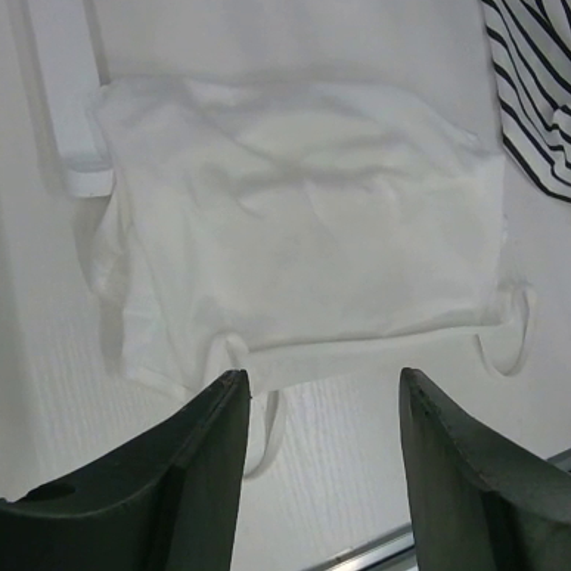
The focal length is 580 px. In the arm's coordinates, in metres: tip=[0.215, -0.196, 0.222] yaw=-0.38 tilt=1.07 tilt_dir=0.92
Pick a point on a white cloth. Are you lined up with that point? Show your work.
White cloth: at (300, 230)
Spot straight below the gripper: (171, 385)
Gap right in the image ≈ 0.074 m
Gap up in the image ≈ 0.096 m
Image right, in the arm's axes = (cos(yaw), sin(yaw)) = (cos(-0.38), sin(-0.38)) = (0.929, -0.371)
Image up, in the arm's axes = (-sin(yaw), cos(yaw)) = (0.371, 0.929)
Move = gap right × image right + gap up × image up = 0.074 × (0.929, -0.371) + 0.096 × (0.371, 0.929) = (0.104, 0.062) m
New position = tip + move = (0.215, -0.196) + (0.104, 0.062) = (0.319, -0.134) m
Length of the move = √(0.104² + 0.062²) = 0.121 m
Lined up (within 0.02 m)? 0.121 ≥ 0.02, so no
